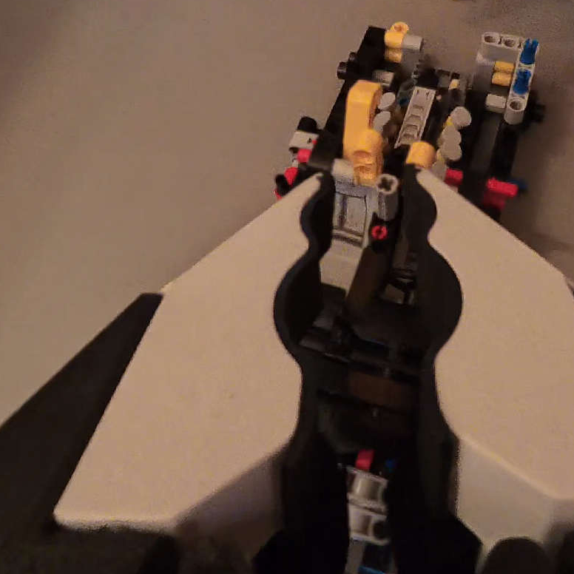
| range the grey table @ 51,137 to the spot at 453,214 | 23 cm |
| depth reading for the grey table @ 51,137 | 29 cm |
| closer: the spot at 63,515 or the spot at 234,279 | The spot at 63,515 |
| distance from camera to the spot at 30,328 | 25 cm |
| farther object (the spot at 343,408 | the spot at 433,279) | The spot at 343,408 |
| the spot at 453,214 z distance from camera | 11 cm |
